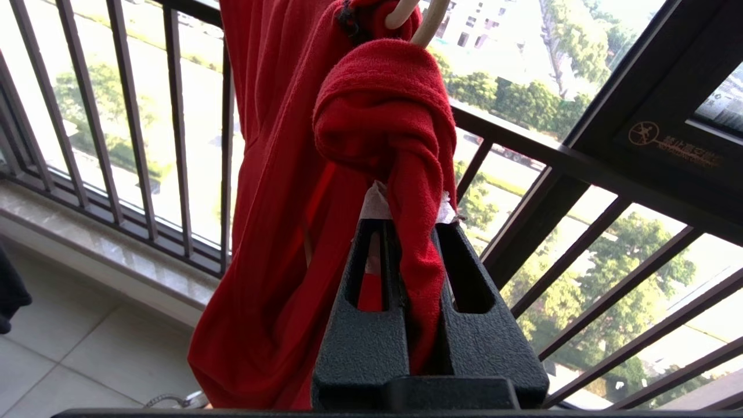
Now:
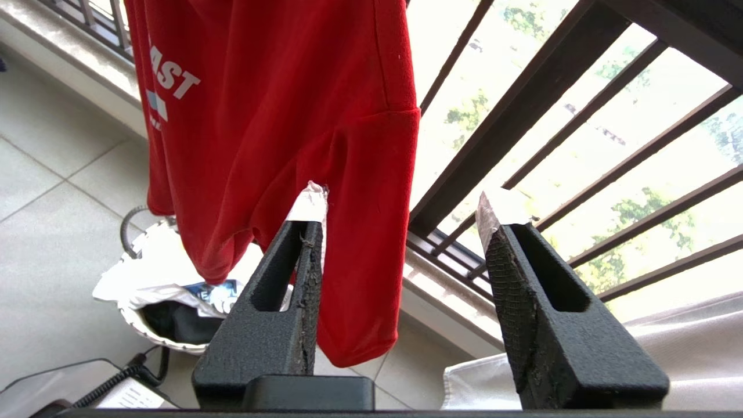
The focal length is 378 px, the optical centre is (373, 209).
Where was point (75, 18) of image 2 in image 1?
[69, 203]
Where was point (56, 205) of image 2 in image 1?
[49, 396]
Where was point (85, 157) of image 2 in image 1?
[78, 332]
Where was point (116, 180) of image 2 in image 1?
[114, 352]
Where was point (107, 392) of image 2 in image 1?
out of view
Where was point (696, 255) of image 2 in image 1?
[705, 358]
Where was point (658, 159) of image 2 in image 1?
[648, 283]
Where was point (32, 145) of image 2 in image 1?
[21, 331]
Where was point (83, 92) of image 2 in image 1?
[75, 266]
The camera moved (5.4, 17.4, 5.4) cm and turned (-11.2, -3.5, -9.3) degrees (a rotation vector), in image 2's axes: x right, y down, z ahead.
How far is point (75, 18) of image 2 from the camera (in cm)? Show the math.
Match in image 1: (69, 203)
Lens distortion: small
Corrected for the turn = (69, 203) rotated by (11.2, 3.5, 9.3) degrees = (106, 83)
Shift in y = 83 - 18 = 65 px
Pixels from centre = 83 - 209 = -126 px
Depth = (focal length × move down - pixels from centre × move ahead) / shift = (378 × 17.4 - (-126) × 5.4) / 65 = (6577.2 - (-680.4)) / 65 = 7257.6 / 65 = 111.7 cm
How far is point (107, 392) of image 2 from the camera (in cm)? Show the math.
Match in image 1: out of view, so can't triangulate
Depth ≈ 75.8 cm
